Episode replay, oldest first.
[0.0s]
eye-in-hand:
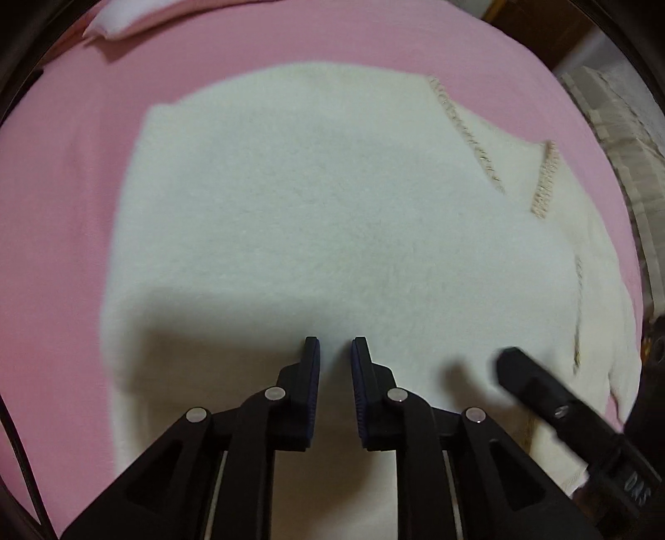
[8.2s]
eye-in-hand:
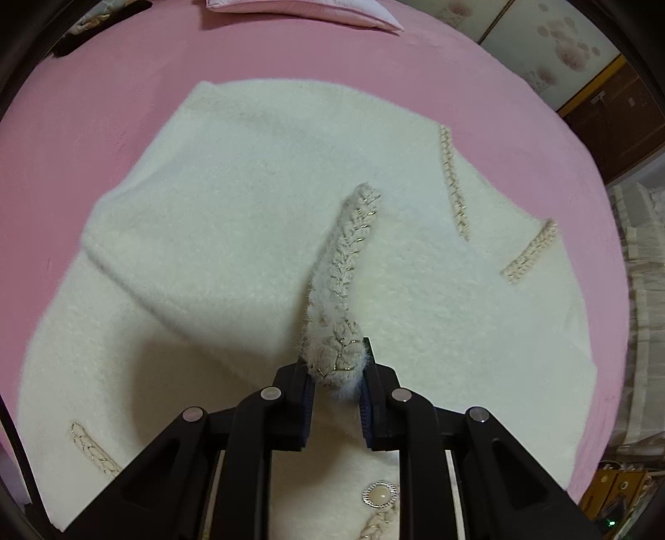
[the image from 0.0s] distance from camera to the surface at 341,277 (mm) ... 155
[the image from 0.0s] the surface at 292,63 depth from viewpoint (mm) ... 195
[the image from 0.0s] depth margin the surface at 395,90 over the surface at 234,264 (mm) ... 68
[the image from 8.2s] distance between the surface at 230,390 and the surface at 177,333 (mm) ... 47
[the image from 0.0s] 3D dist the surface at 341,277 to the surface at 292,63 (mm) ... 237
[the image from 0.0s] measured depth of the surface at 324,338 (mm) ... 146
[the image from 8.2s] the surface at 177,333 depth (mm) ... 134
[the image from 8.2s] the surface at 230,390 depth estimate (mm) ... 130
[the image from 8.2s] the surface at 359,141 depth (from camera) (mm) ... 199
